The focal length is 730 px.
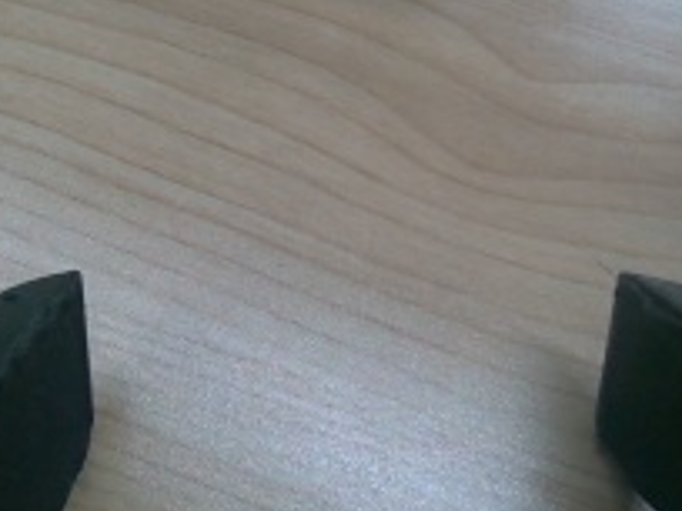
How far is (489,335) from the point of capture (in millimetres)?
113

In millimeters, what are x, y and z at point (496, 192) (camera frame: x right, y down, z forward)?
(26, -11, 127)

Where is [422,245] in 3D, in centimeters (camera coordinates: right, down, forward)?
(1.3, -0.2, 12.1)

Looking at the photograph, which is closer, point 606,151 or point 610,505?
point 610,505

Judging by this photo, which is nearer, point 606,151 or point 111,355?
point 111,355

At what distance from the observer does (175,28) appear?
0.471 feet

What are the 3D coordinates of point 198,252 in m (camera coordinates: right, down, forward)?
(-0.023, -0.001, 0.118)

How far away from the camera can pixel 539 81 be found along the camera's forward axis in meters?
0.141

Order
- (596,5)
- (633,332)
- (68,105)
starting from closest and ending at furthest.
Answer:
(633,332), (68,105), (596,5)

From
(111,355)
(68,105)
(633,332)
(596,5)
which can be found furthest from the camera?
(596,5)

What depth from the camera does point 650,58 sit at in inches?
5.75

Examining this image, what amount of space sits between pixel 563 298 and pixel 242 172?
5.7 centimetres

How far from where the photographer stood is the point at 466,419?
106 mm

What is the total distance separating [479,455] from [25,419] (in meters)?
0.063

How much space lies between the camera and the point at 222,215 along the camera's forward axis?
0.399ft

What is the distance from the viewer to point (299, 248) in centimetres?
11.9

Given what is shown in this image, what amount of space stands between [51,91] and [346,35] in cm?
5.8

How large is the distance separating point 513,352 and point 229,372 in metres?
0.043

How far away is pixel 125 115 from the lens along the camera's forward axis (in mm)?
132

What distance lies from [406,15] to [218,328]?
7.7 cm

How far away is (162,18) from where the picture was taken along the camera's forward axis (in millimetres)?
145

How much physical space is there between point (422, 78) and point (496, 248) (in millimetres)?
39

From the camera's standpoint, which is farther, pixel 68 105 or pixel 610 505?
pixel 68 105
